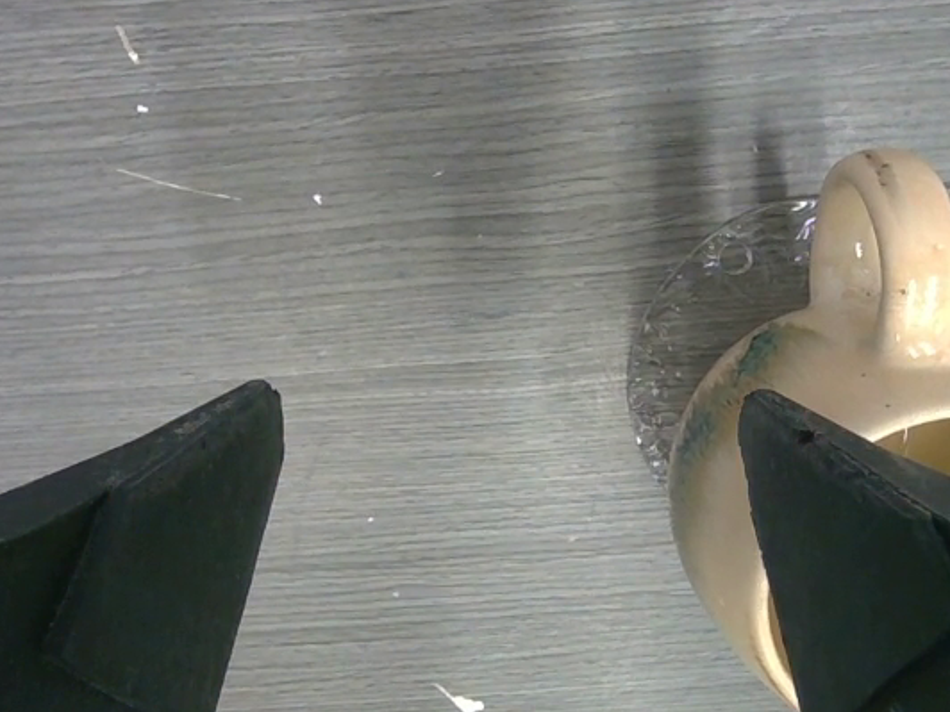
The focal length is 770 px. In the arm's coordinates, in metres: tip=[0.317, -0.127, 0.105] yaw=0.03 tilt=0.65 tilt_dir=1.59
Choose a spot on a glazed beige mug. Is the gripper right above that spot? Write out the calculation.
Glazed beige mug: pixel (875, 357)
Where the gripper would land: (510, 301)
Gap right in the picture ≈ 0.077 m
Gap up in the picture ≈ 0.004 m
Picture right, in the arm's axes = (cos(yaw), sin(yaw)) = (cos(0.03), sin(0.03)) = (1.000, 0.030)
Picture up, in the arm's axes = (-sin(yaw), cos(yaw)) = (-0.030, 1.000)
Move = gap right × picture right + gap up × picture up = 0.077 × (1.000, 0.030) + 0.004 × (-0.030, 1.000) = (0.077, 0.006) m
New position = tip + move = (0.317, -0.127) + (0.077, 0.006) = (0.394, -0.121) m
Distance to move = √(0.077² + 0.006²) = 0.077 m
Lined up (within 0.02 m)? 0.077 ≥ 0.02, so no
